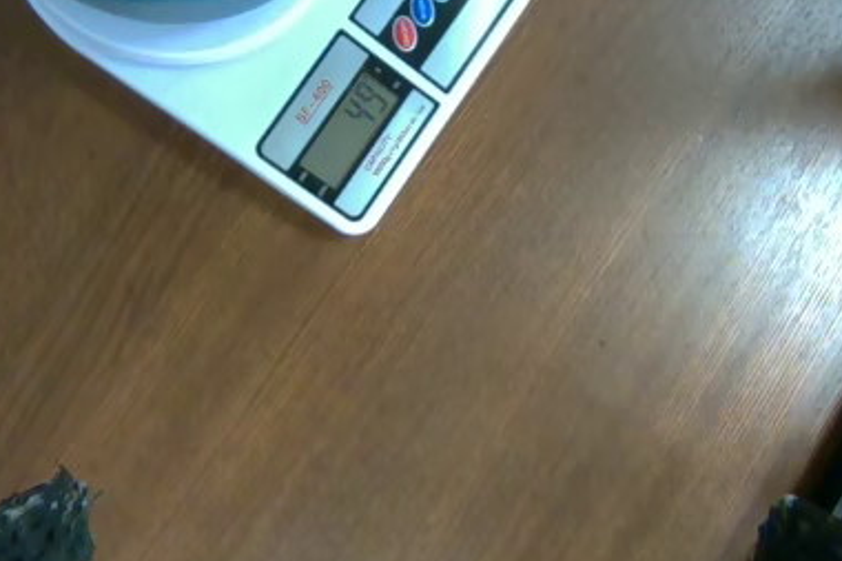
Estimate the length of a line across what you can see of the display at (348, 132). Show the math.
Actual size ≈ 5.0 cm
Edges: (318, 176), (381, 85)
Apparent size = √((381 - 318)² + (176 - 85)²) = 111 px
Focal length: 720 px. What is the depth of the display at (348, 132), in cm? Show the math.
Depth = focal length · actual size / apparent size = 720 · 5.0 / 111 = 32.4 cm
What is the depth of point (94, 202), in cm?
32.4
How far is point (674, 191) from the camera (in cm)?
36.3
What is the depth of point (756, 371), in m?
0.36
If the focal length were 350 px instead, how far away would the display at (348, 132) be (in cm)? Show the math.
Depth = focal length · actual size / apparent size = 350 · 5.0 / 111 = 15.8 cm
